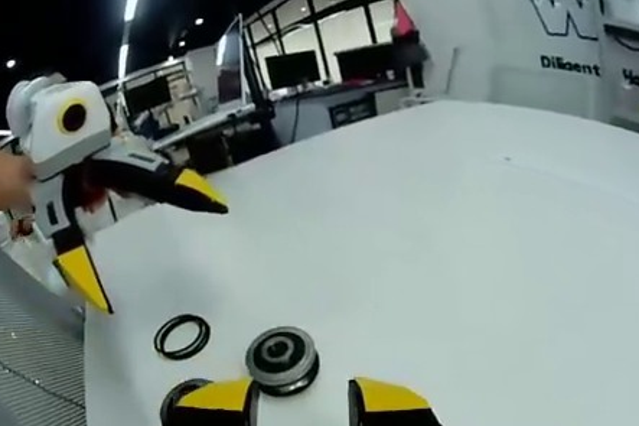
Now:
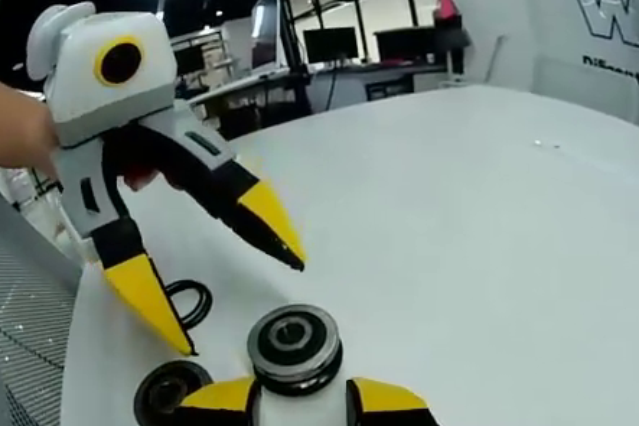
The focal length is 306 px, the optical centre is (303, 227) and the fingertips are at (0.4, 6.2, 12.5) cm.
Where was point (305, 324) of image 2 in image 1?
[288, 341]
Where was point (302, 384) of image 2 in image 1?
[289, 386]
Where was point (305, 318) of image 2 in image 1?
[287, 337]
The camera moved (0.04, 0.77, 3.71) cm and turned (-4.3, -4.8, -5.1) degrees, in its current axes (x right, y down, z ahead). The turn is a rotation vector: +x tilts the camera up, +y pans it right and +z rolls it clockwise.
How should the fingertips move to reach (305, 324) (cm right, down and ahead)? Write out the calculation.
Match in image 1: (288, 341)
Lens distortion: too large to triangulate
Estimated depth ≈ 13.4 cm
Right of the camera ≈ 0.1 cm
Down from the camera ≈ 4.4 cm
Offset = (right, down, depth) - fingertips = (0.1, 4.4, 13.4) - (0.4, 6.2, 12.5) = (-0.3, -1.8, 0.9) cm
Would the fingertips close on that exact spot? no
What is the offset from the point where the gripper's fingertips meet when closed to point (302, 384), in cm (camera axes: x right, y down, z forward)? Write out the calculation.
Match in image 1: (289, 386)
Lens distortion: too large to triangulate
Estimated depth ≈ 11.7 cm
Right of the camera ≈ -0.1 cm
Down from the camera ≈ 6.6 cm
Offset = (right, down, depth) - fingertips = (-0.1, 6.6, 11.7) - (0.4, 6.2, 12.5) = (-0.5, 0.4, -0.8) cm
Would the fingertips close on that exact spot? yes
